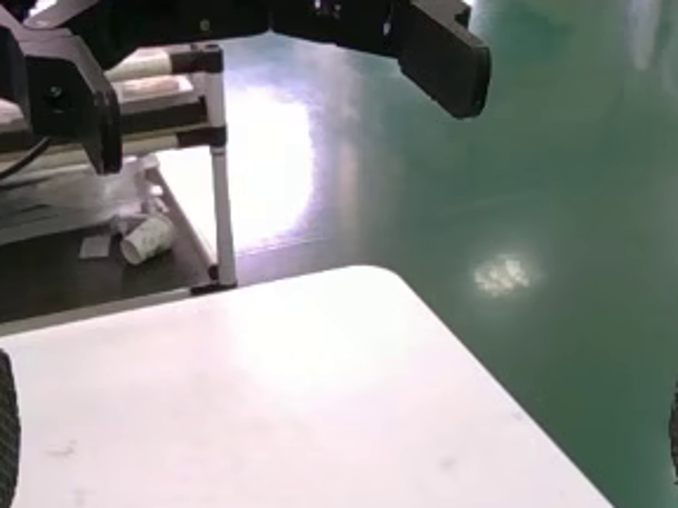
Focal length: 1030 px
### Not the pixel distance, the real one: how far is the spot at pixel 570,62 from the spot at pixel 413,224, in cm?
It comes to 139.7 centimetres.

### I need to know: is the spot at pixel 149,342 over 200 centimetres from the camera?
No

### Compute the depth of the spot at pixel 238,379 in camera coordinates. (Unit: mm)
The spot at pixel 238,379 sits about 1042 millimetres away.

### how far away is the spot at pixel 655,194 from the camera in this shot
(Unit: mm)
Approximately 3100 millimetres.

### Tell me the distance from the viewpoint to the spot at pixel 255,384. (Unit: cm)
About 103.6 centimetres.

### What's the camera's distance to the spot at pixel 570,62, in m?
Close to 4.001 metres.

